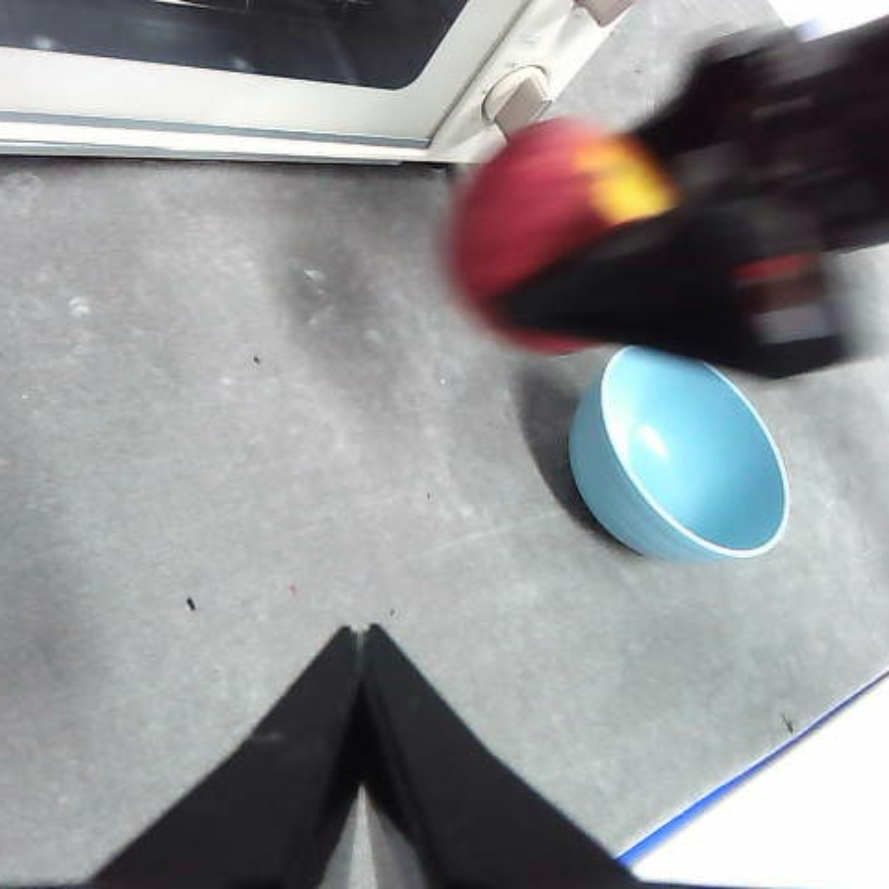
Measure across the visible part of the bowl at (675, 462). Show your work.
Real size ≈ 12.0 cm
Opposite edges: (571, 431), (786, 488)
Apparent size = √((786 − 571)² + (488 − 431)²) = 222 px
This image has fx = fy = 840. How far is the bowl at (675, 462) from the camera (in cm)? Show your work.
Distance = focal length × real size ÷ apparent size = 840 × 12.0 ÷ 222 = 45.4 cm
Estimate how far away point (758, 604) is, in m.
0.482
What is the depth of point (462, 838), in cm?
7.0
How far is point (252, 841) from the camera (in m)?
0.072
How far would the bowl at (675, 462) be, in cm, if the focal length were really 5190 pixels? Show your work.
Distance = focal length × real size ÷ apparent size = 5190 × 12.0 ÷ 222 = 280.5 cm
